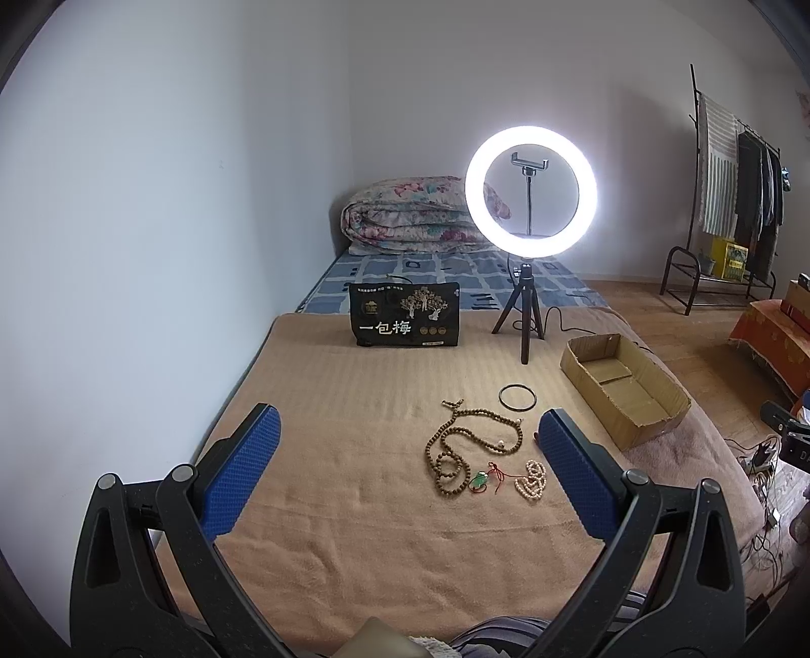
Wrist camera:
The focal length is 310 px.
Input: how long is the black snack bag at column 389, row 314
Output: 9.3 in.
Input: Is the breadth of the black snack bag at column 389, row 314 smaller than 3 in? (yes/no)
Output: No.
Input: Okay, the tan blanket at column 344, row 533 versus the cardboard box at column 637, row 401: which one's closer to the camera?
Output: The tan blanket.
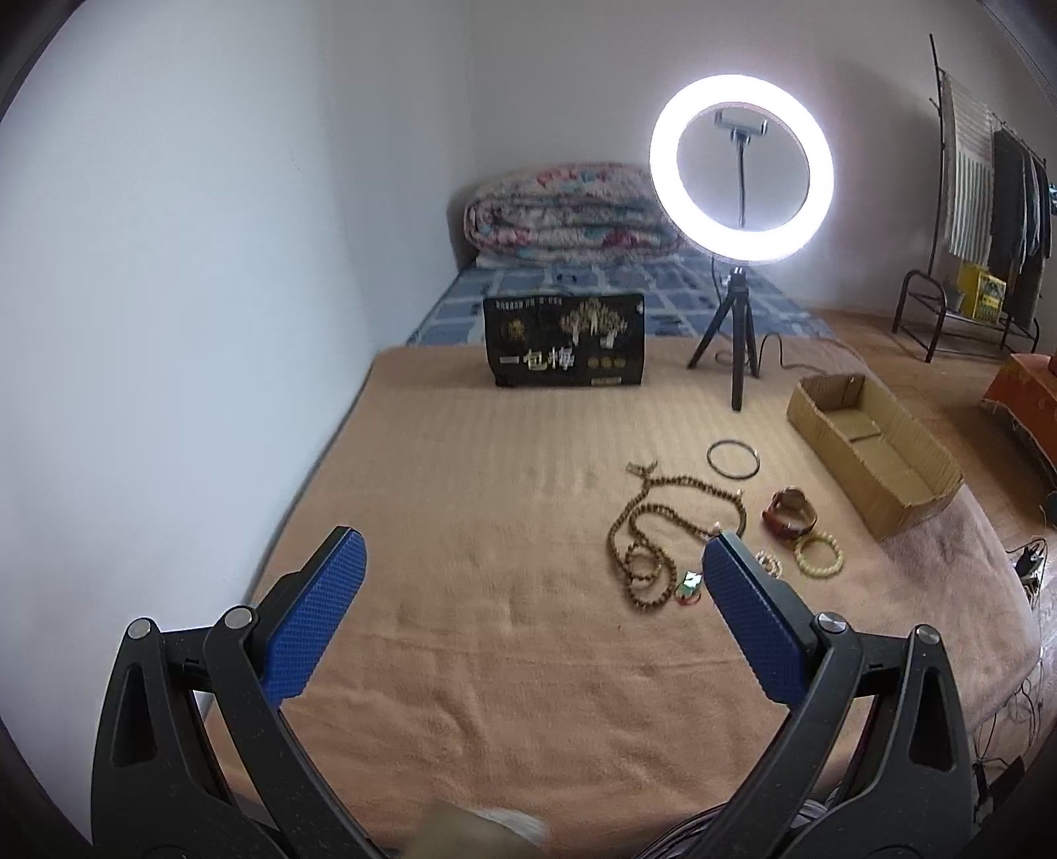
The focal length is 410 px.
Input: Okay, the black snack bag at column 581, row 341 versus the tan blanket at column 489, row 669: which one's closer to the camera?
Output: The tan blanket.
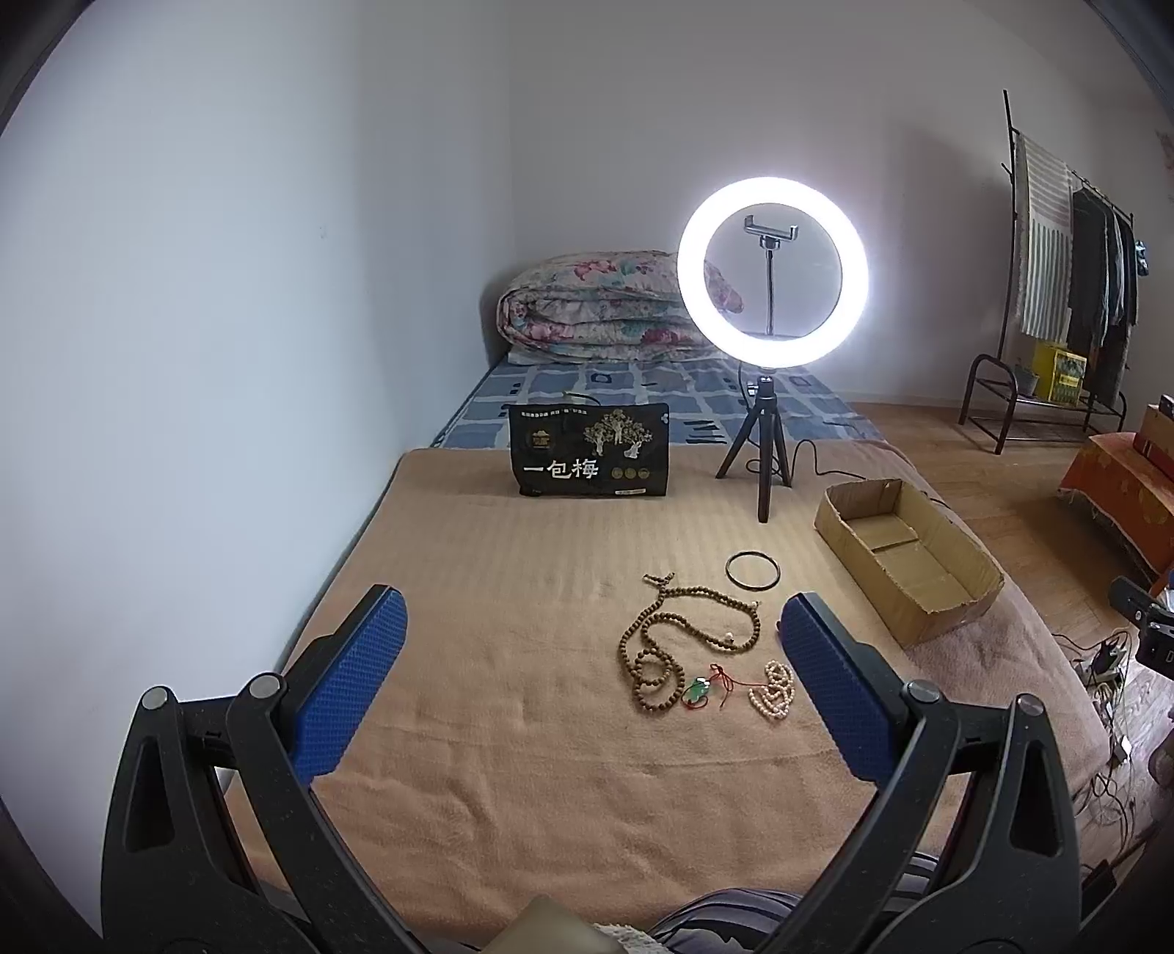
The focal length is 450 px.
Input: Okay, the black snack bag at column 564, row 448 versus the tan blanket at column 503, row 770: which one's closer to the camera?
Output: The tan blanket.
